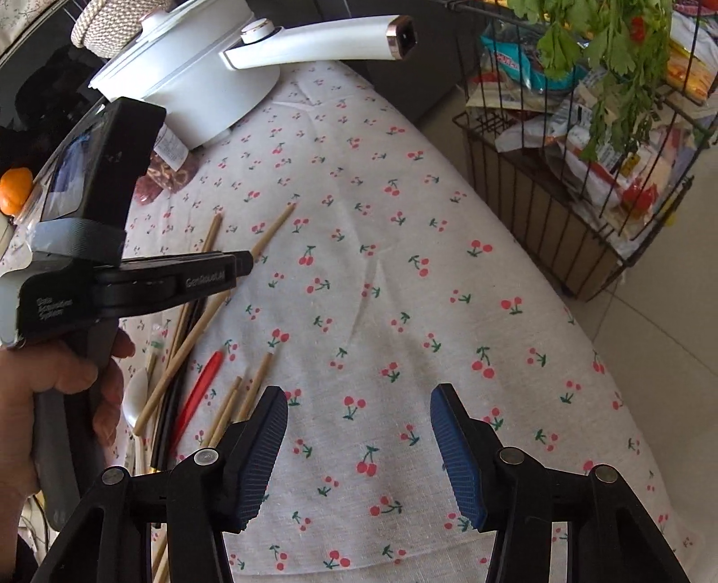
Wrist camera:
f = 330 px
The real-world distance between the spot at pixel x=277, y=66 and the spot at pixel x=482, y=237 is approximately 38cm.
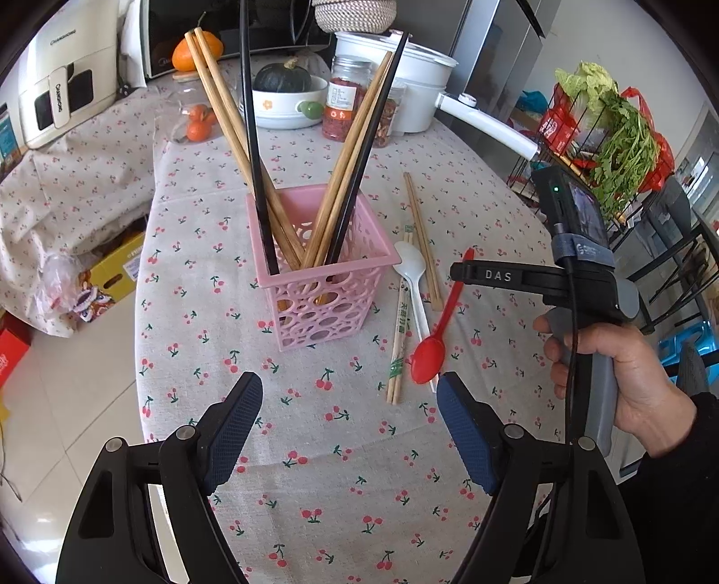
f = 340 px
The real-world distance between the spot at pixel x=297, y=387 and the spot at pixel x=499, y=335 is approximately 21cm.
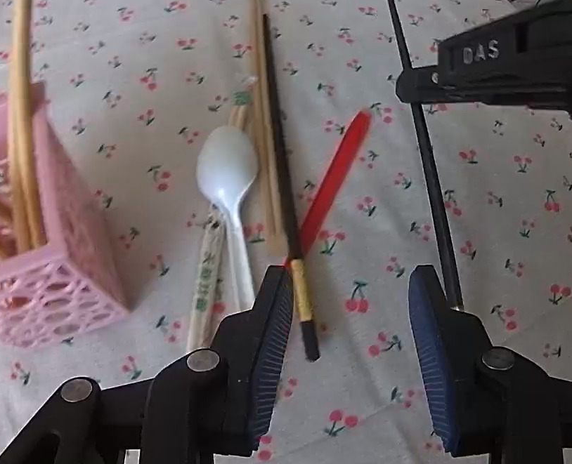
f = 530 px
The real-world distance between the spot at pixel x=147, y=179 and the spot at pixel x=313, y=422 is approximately 16cm.
